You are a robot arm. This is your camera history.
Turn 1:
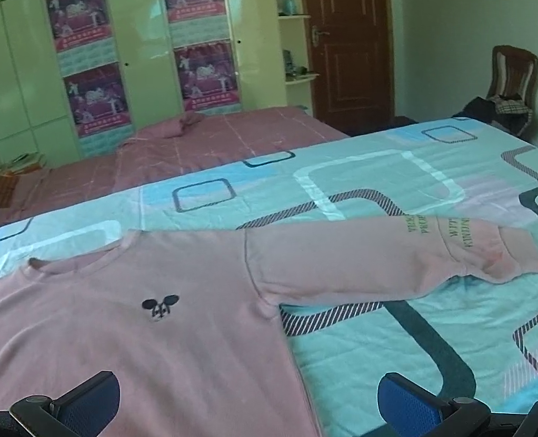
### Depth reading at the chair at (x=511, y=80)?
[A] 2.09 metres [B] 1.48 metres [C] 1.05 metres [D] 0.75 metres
[A] 2.09 metres

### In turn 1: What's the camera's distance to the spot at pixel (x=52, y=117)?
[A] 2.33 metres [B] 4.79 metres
[A] 2.33 metres

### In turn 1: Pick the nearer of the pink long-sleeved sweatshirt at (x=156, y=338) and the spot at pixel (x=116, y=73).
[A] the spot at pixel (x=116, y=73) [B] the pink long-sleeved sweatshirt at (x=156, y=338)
[B] the pink long-sleeved sweatshirt at (x=156, y=338)

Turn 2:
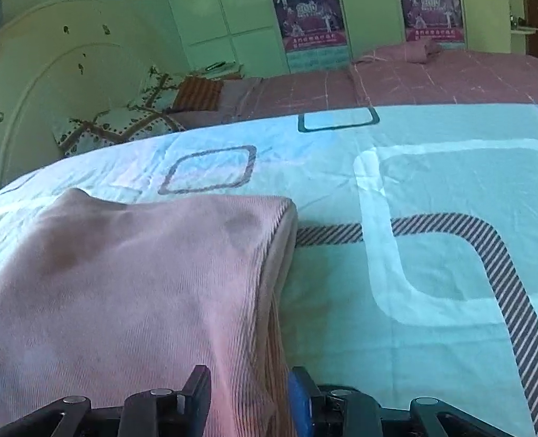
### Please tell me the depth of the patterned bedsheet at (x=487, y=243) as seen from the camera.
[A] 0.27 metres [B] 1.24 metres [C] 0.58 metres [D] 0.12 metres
[A] 0.27 metres

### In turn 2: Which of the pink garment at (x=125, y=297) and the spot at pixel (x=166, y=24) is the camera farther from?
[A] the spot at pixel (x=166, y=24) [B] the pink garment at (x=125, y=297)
[A] the spot at pixel (x=166, y=24)

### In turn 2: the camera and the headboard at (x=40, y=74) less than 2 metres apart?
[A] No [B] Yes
[B] Yes

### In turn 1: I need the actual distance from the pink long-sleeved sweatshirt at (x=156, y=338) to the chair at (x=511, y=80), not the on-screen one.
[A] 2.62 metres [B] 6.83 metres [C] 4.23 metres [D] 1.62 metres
[A] 2.62 metres

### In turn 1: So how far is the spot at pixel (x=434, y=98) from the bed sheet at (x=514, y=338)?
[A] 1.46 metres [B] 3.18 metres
[B] 3.18 metres

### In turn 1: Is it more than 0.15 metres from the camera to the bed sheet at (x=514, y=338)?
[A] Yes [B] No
[A] Yes

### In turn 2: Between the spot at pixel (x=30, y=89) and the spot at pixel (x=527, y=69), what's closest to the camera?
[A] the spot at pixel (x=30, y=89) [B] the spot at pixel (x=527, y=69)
[A] the spot at pixel (x=30, y=89)

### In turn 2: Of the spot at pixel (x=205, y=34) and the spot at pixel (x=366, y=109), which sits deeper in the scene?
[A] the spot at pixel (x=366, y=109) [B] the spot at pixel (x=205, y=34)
[B] the spot at pixel (x=205, y=34)

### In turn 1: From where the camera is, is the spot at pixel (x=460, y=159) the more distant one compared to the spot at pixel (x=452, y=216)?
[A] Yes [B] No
[A] Yes

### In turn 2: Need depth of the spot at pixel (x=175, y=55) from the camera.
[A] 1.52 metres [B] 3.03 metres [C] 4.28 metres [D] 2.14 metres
[D] 2.14 metres

